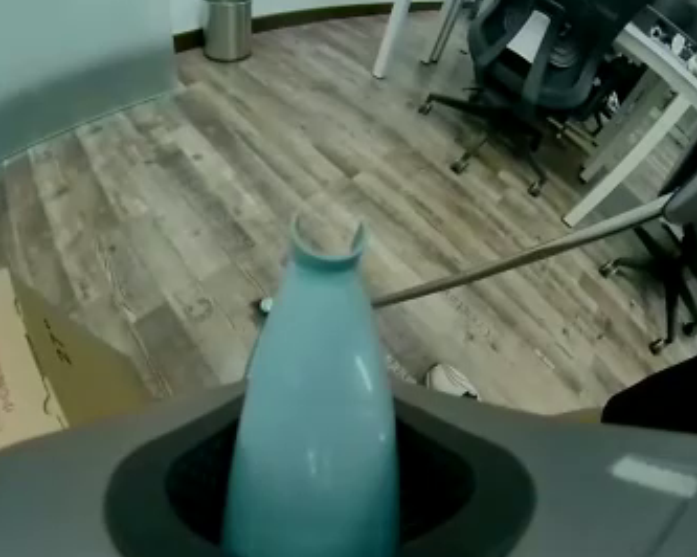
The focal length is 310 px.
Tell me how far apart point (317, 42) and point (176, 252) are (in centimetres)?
148.1

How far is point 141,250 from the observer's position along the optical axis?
28.74 inches

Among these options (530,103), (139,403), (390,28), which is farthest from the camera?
(390,28)

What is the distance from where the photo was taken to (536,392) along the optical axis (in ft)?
2.778

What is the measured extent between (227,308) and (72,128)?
955 millimetres

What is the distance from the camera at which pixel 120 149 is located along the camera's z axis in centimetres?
84.0

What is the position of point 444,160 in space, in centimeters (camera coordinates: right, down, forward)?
(40.3, -47.3, 120.9)

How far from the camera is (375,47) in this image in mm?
1596

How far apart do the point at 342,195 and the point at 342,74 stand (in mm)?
825

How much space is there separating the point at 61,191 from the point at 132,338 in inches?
22.24

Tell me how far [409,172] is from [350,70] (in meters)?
0.750

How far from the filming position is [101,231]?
715 millimetres

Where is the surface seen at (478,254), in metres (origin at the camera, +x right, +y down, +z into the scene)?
(0.431, -0.071, 1.020)

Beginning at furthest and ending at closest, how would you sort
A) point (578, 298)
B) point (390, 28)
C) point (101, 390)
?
point (390, 28)
point (578, 298)
point (101, 390)

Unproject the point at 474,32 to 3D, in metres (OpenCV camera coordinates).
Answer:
(0.485, -0.864, 0.897)

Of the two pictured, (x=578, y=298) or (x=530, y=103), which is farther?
(x=578, y=298)

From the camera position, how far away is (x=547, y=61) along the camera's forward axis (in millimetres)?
788

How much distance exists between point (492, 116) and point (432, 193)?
523 millimetres

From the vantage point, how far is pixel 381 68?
1353 millimetres

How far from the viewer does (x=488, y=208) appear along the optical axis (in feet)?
3.739

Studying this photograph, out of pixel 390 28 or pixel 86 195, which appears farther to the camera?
pixel 390 28

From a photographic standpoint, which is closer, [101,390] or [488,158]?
[101,390]

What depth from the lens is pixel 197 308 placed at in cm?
71.4
